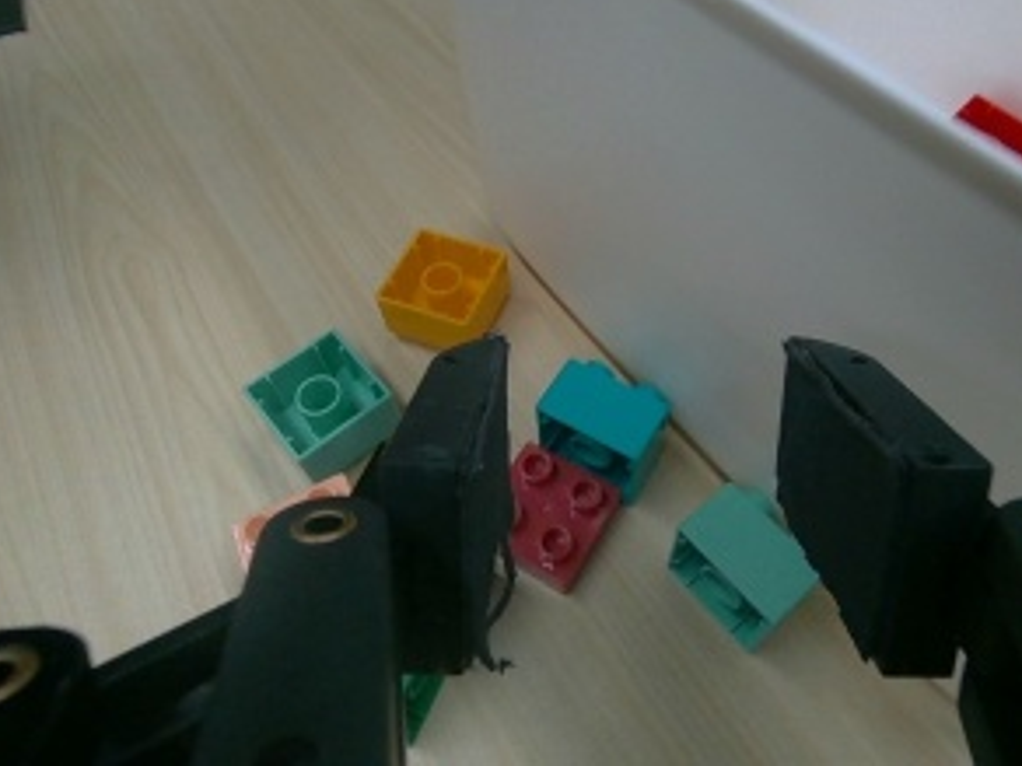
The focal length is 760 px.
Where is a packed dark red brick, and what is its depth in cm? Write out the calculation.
Position in the image: (565, 512)
Edges: (522, 567), (576, 466)
Apparent span = √((576 - 522)² + (567 - 466)²) = 115 px
True span ≈ 3.2 cm
Depth = focal length · true span / apparent span = 760 · 3.2 / 115 = 21.1 cm
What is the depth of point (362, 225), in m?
0.283
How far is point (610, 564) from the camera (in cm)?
21.2
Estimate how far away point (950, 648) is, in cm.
7.1
